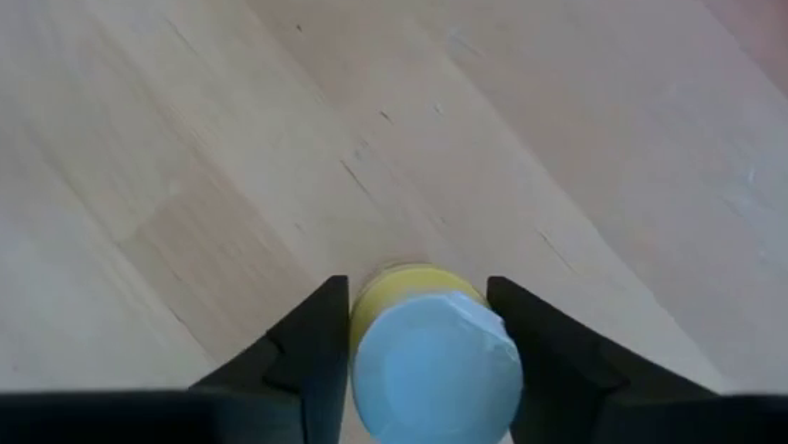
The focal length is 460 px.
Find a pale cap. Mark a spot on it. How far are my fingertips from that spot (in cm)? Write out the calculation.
Where the fingertips would meet: pixel (423, 297), depth ≈ 10.9 cm
Pale cap: pixel (437, 380), depth ≈ 6.9 cm
Ahead = object depth − fingertip depth = 6.9 − 10.9 = -4.0 cm
Right of the fingertips ≈ -0.2 cm
Down from the fingertips ≈ 0.6 cm
Distance = √(ahead² + right² + down²) = √((-4.0)² + (-0.2)² + 0.6²) = 4.0 cm
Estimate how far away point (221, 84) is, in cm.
17.3
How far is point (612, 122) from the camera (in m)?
0.177
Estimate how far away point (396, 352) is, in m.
0.070
